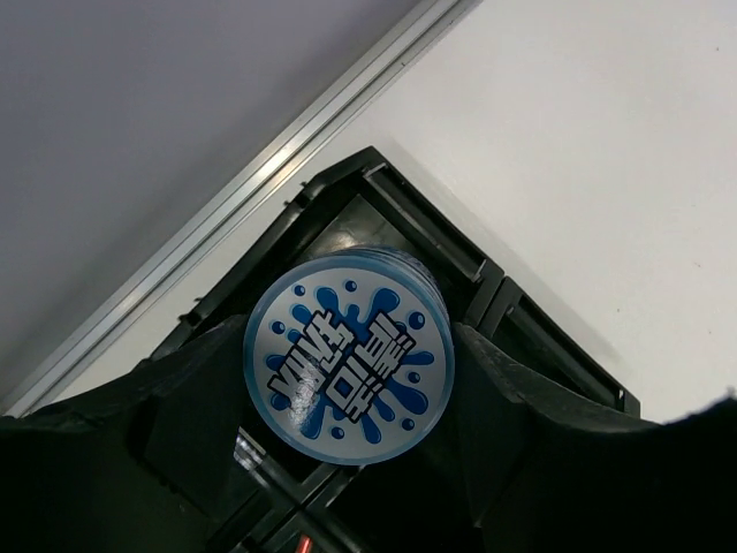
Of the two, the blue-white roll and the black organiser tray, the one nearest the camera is the blue-white roll.
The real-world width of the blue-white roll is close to 62 mm.
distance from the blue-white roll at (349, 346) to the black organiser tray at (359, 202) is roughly 199 mm
